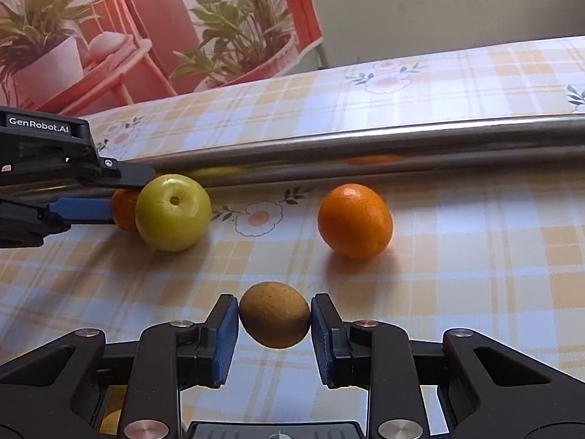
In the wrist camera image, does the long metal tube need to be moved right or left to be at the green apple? Left.
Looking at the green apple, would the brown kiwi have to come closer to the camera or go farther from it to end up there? Farther.
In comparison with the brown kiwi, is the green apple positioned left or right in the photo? Left.
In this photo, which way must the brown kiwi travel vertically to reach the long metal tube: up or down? Up.
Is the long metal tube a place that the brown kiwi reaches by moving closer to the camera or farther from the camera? Farther.
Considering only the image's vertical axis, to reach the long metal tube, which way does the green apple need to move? Up.
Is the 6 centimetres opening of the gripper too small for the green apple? No.
